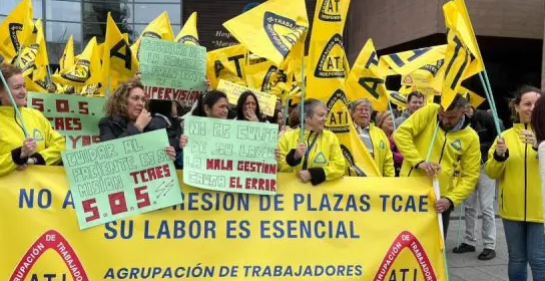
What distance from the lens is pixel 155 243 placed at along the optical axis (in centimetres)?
377

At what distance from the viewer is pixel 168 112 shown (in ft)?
17.5

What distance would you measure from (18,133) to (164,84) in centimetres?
174

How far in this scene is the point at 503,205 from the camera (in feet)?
15.1

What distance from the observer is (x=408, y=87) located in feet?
33.7

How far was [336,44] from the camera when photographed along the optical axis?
5.00 m

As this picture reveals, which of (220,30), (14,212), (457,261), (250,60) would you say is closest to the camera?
(14,212)

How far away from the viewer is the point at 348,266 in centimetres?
403

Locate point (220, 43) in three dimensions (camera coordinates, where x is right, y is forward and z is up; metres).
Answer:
(-2.39, 24.34, 4.47)

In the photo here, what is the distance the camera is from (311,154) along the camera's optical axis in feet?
14.6

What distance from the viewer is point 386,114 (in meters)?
7.27

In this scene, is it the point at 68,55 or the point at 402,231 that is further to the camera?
the point at 68,55

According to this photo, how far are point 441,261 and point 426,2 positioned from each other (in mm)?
15442

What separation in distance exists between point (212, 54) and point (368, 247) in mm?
5058

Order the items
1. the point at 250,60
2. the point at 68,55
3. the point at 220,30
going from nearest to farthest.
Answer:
1. the point at 250,60
2. the point at 68,55
3. the point at 220,30

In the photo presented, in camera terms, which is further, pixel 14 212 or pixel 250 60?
pixel 250 60

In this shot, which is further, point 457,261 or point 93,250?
point 457,261

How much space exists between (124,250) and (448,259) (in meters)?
4.53

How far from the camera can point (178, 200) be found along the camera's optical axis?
3806 mm

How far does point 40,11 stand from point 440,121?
22955 mm

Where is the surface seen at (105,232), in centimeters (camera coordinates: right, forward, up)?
(-118, 370, -65)

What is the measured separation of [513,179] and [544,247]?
0.61 metres

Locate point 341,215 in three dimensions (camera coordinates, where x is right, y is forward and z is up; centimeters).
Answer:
(53, 410, -58)
